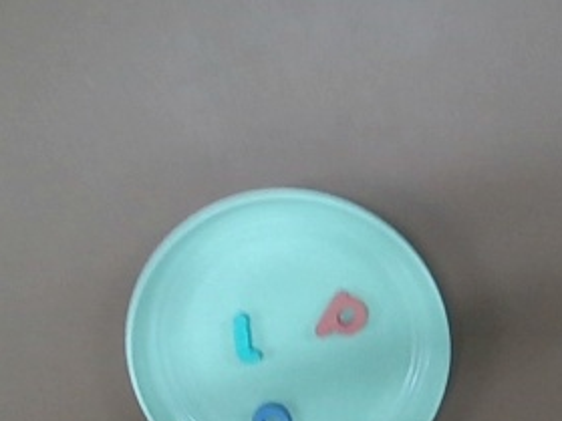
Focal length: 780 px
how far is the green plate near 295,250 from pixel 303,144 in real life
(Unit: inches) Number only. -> 2.5
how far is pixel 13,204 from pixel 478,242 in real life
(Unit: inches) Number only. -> 11.4
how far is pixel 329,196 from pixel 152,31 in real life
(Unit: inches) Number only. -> 5.6
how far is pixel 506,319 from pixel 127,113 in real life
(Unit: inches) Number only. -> 10.4
